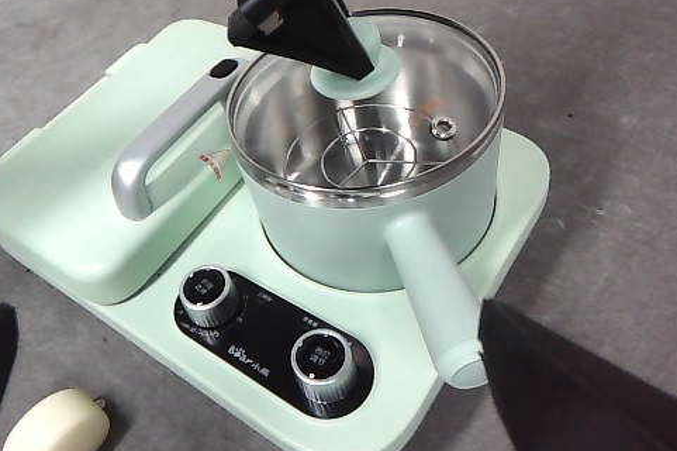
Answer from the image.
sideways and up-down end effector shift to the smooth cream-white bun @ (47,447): Left by 0.119m, down by 0.217m.
